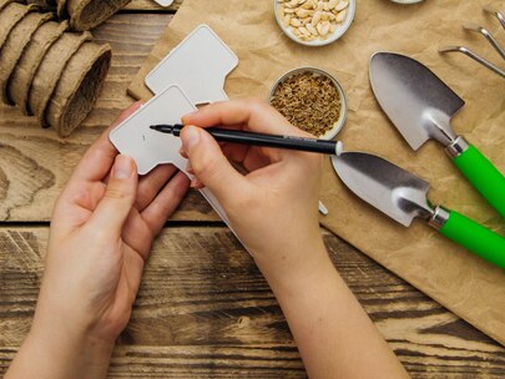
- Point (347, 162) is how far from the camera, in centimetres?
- It's about 80.8 centimetres away.
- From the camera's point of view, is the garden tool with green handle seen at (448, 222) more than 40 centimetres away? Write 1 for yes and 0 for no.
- 1
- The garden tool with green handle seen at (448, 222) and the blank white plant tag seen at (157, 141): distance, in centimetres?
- Looks like 23.5 centimetres.
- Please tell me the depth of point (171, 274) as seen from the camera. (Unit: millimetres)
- Close to 830 millimetres.
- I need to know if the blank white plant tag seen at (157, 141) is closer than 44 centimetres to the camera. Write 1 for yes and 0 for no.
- 0
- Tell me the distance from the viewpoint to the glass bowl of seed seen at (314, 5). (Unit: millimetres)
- Maybe 819 millimetres.
